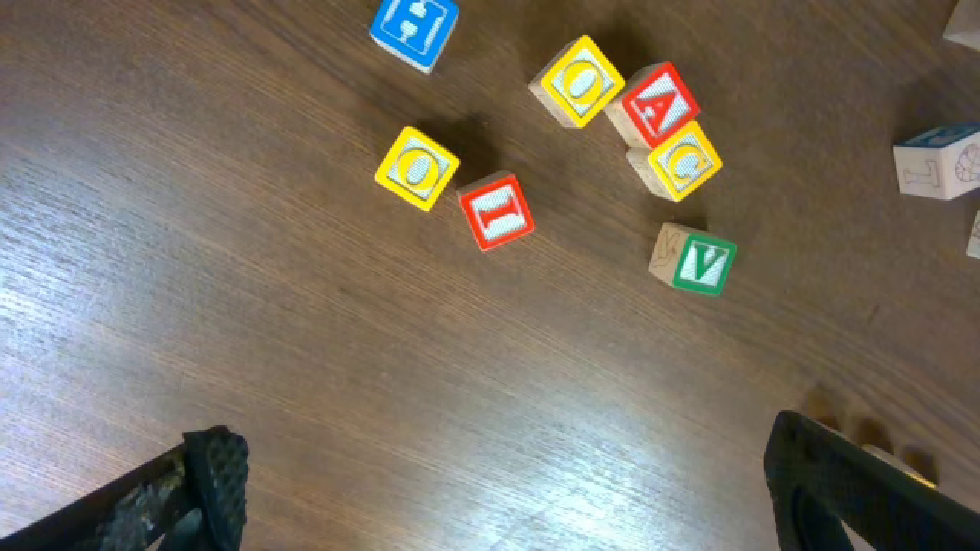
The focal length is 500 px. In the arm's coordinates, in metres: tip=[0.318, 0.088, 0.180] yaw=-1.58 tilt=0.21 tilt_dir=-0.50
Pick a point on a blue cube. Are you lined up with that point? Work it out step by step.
Blue cube: at (414, 25)
Spot straight below the gripper: (455, 245)
Offset right in the image ≈ -0.017 m
Offset up in the image ≈ 0.106 m
Image right, in the arm's axes = (cos(yaw), sin(yaw)) = (cos(-1.58), sin(-1.58)) = (-0.009, -1.000)
Image up, in the arm's axes = (-sin(yaw), cos(yaw)) = (1.000, -0.009)
Move = offset right × image right + offset up × image up = -0.017 × (-0.009, -1.000) + 0.106 × (1.000, -0.009) = (0.106, 0.016) m
New position = tip + move = (0.318, 0.088) + (0.106, 0.016) = (0.424, 0.104) m
Distance to move = √(0.106² + 0.016²) = 0.107 m
Lined up (within 0.02 m)? 0.107 ≥ 0.02, so no
